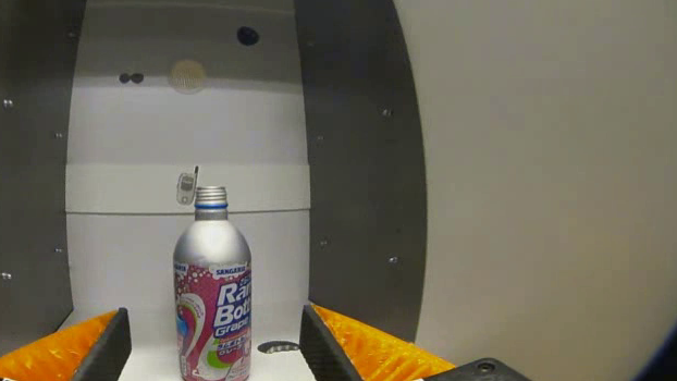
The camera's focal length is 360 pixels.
camera range to the spot at [238, 37]: 47.5 centimetres
depth reading for the spot at [273, 137]: 48.8 centimetres
camera-to-spot at [177, 274] distance: 23.4 centimetres
farther-by the spot at [47, 121] vs the spot at [460, 48]: 4.1 centimetres
the spot at [150, 86] vs the spot at [487, 38] closest: the spot at [487, 38]
Distance (the spot at [177, 274], the spot at [47, 121]): 25.1 centimetres
